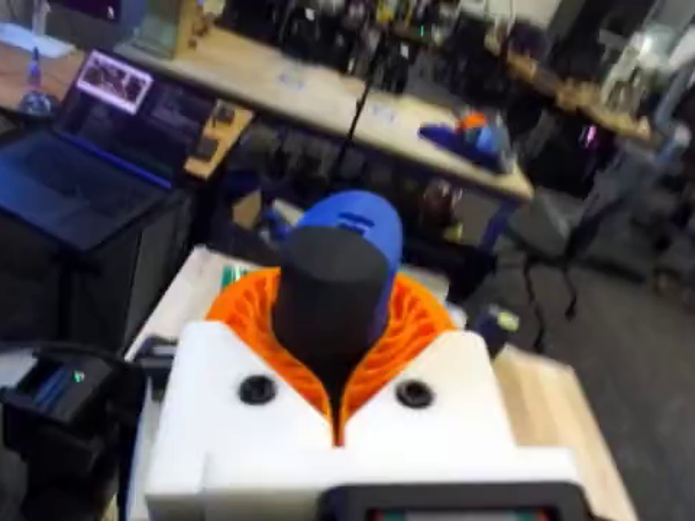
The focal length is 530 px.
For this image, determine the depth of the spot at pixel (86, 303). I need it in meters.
Estimated at 1.610 m.
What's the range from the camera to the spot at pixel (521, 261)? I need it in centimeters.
329.3 cm.
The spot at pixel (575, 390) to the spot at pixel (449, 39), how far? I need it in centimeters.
About 529.2 cm.
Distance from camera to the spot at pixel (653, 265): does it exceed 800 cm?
No.
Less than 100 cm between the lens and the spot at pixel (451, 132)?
No.
